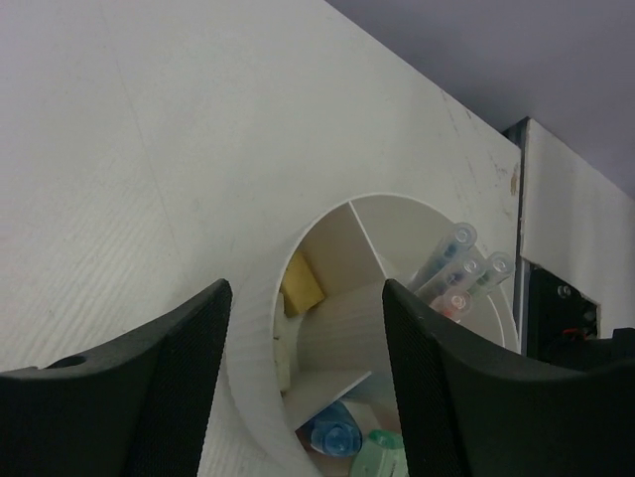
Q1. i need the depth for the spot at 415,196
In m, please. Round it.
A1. 0.35

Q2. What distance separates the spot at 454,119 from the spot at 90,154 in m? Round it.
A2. 0.34

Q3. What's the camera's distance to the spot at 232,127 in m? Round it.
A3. 0.28

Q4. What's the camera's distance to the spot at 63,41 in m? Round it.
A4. 0.24

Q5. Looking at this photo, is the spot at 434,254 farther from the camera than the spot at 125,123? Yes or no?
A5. no

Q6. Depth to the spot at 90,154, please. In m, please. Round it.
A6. 0.22

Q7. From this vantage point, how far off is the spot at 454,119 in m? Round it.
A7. 0.41

